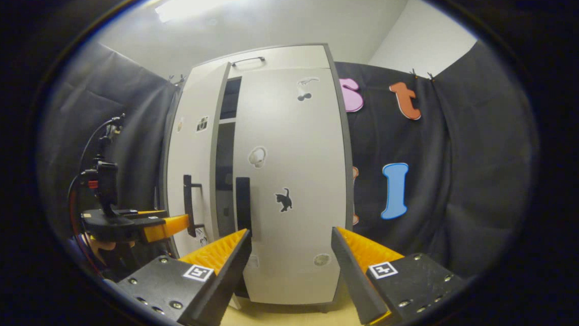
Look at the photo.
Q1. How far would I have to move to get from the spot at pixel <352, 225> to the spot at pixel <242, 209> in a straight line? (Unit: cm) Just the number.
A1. 28.5

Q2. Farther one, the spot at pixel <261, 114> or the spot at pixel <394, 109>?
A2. spot at pixel <394, 109>

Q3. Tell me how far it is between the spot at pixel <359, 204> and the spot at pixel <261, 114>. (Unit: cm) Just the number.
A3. 65.1

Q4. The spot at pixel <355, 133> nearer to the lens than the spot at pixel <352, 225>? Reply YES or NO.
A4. NO

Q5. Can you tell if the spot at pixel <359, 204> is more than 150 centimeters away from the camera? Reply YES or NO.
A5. NO

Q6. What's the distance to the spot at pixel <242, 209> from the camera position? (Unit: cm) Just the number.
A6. 38.1

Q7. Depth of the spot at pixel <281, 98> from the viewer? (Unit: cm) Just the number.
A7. 42.0

